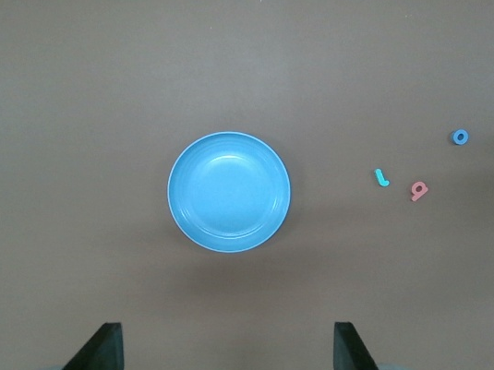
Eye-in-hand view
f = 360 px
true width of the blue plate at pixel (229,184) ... 8 in
